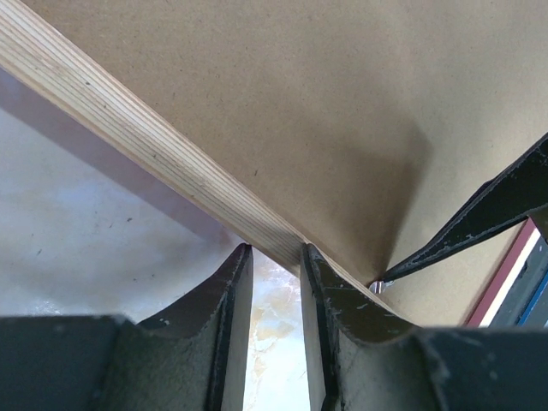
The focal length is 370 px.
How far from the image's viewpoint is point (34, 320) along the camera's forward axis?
0.112 feet

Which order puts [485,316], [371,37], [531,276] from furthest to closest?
1. [531,276]
2. [485,316]
3. [371,37]

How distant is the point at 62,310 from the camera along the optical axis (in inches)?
4.93

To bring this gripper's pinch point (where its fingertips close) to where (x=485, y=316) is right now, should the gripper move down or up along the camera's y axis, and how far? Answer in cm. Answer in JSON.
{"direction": "down", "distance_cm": 6.2}

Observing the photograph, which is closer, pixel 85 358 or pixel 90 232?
pixel 85 358

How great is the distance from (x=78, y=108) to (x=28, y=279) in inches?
2.33

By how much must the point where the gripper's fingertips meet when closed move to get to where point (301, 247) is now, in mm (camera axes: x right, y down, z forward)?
(10, -3, -2)

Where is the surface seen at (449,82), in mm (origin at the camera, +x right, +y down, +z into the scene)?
(92, -65, 193)

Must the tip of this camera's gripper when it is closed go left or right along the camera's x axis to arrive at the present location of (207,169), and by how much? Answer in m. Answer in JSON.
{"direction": "left", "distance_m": 0.023}

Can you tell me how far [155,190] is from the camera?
0.434 feet

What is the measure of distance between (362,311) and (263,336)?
0.107 meters

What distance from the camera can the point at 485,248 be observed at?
0.852 ft

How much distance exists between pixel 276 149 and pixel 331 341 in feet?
0.300

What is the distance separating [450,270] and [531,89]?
130 mm

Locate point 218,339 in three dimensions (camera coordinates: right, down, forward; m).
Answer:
(-0.011, 0.026, 0.072)

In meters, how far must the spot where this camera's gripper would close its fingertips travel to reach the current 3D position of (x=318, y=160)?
0.044

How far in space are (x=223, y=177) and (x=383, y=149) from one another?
8.8 centimetres

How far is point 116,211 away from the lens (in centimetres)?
12.7

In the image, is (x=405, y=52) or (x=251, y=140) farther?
(x=405, y=52)

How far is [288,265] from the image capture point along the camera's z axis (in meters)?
0.151

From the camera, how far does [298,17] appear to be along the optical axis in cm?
13.7

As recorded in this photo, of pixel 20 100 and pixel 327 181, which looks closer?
pixel 20 100

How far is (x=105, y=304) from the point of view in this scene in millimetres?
133

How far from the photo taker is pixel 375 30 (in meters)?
0.158

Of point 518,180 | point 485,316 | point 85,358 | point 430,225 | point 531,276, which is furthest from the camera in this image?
point 531,276

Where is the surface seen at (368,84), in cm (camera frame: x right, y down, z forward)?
(4.2, -5.4, 16.3)

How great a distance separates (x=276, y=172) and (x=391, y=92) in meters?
0.071
